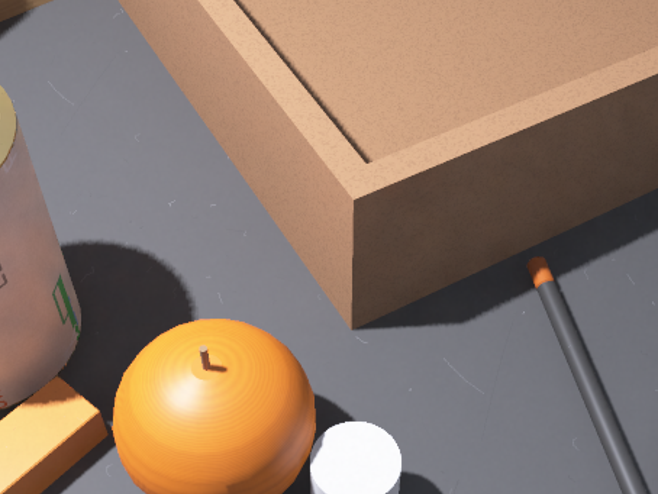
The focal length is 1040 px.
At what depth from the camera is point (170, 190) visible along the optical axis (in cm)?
45.3

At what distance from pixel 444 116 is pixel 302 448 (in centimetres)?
20.3

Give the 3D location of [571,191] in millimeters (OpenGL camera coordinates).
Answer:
(98, 22, -417)

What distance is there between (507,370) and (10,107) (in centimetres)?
20.0

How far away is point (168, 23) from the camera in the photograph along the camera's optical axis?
0.469 metres

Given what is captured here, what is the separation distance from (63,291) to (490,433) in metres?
0.163

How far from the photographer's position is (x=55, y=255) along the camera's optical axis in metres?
0.367

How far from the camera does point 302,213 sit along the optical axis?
403 millimetres

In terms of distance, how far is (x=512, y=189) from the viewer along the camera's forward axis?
39.3 centimetres

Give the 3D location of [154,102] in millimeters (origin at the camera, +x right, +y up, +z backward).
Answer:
(-81, 67, -490)

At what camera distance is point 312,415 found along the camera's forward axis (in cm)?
33.7

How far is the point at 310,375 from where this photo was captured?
0.391m

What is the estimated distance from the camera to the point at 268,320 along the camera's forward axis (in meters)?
0.408
